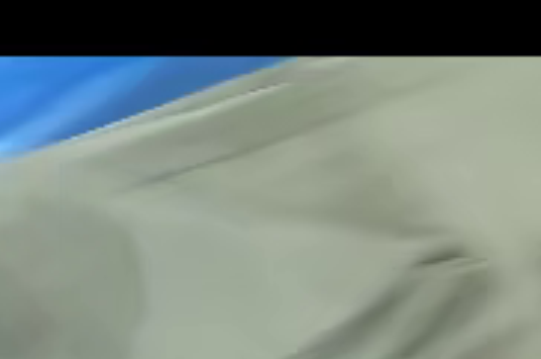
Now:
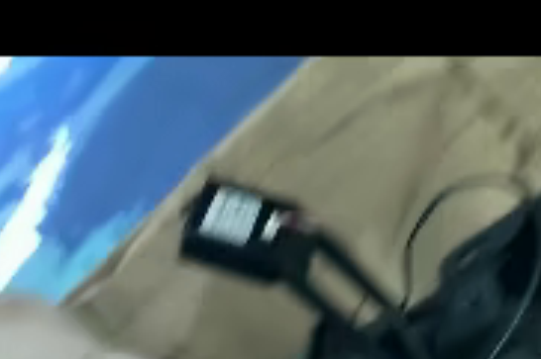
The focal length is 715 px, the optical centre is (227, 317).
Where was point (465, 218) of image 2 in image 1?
out of view
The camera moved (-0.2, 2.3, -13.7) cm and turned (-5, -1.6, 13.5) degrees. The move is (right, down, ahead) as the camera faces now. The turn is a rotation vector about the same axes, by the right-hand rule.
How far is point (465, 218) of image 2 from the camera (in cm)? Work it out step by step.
Same point in image 1: out of view, so can't triangulate
Estimated depth ≈ 50.2 cm
